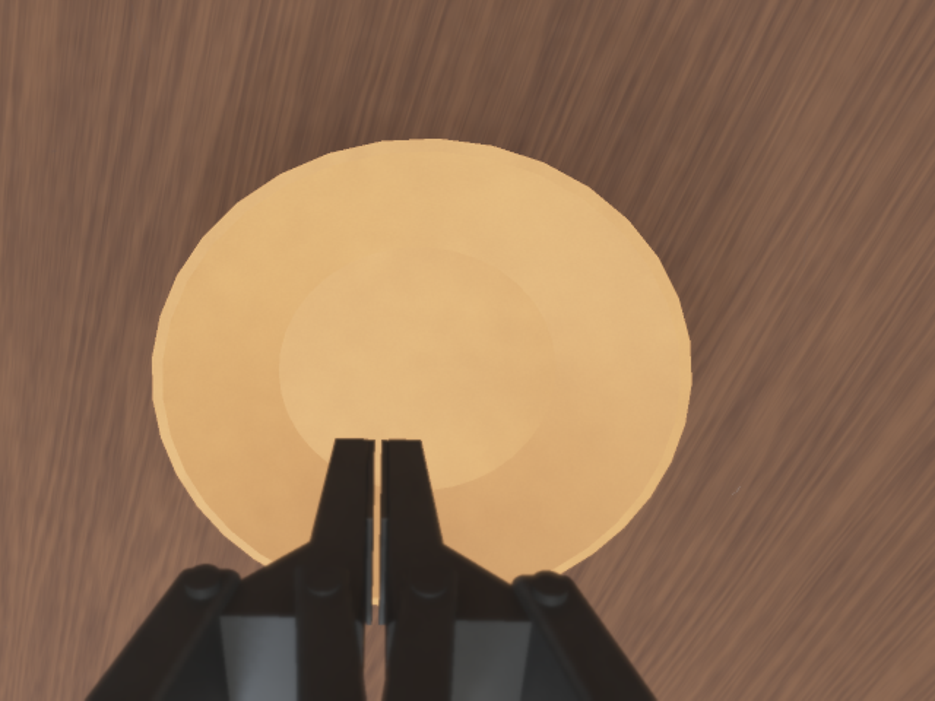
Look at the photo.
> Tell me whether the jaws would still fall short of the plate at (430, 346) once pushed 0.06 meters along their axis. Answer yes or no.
yes
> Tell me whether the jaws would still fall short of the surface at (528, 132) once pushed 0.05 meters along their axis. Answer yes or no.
yes
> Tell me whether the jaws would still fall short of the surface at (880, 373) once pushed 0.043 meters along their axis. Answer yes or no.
yes
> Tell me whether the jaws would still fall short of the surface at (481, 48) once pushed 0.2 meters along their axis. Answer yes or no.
no
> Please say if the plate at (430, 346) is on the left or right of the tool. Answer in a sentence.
The plate at (430, 346) is positioned to the gripper's right.
